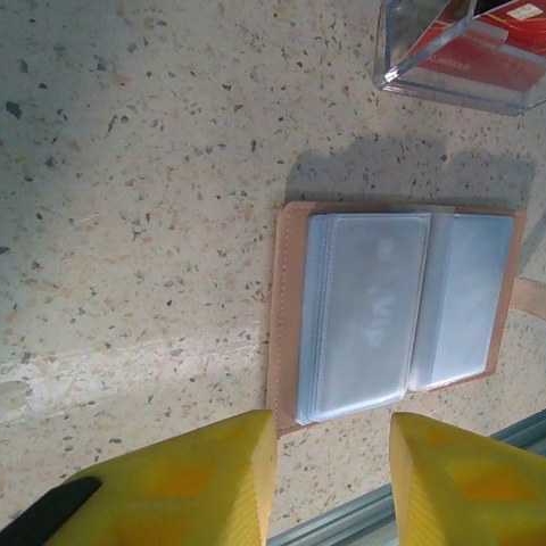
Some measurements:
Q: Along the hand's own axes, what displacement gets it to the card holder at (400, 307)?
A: Right: 3.2 centimetres, down: 3.9 centimetres, forward: 11.4 centimetres.
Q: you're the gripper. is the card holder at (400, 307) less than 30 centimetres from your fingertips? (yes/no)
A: Yes.
